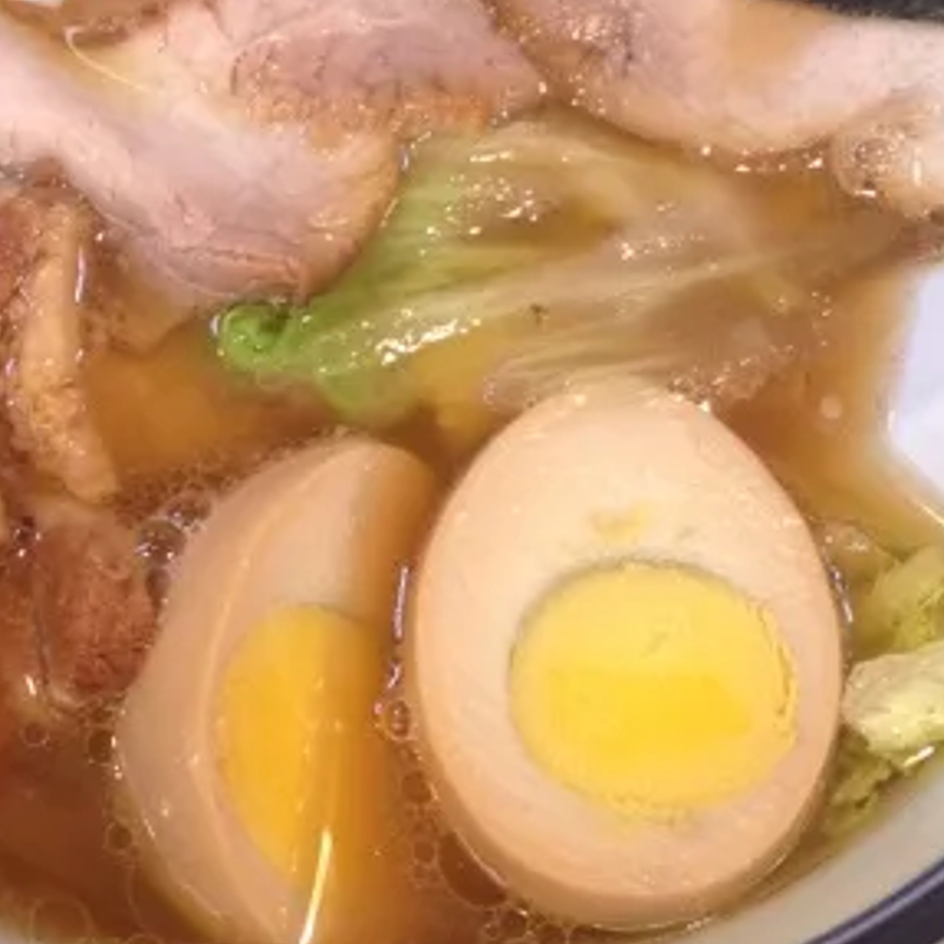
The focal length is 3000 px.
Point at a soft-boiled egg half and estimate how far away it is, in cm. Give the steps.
Pixel: (623, 659)
Edge pixels: (610, 389), (643, 922)
Span in pixels = sqrt((643 - 610)**2 + (922 - 389)**2) = 534 px
Physical span ~ 5.5 cm
Depth = focal length * physical span / span in pixels = 3000 * 5.5 / 534 = 30.9 cm
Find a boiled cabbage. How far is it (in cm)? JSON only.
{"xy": [939, 685], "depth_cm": 31.2}
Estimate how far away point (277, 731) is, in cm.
30.6
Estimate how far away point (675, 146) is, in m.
0.356
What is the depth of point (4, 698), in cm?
31.8
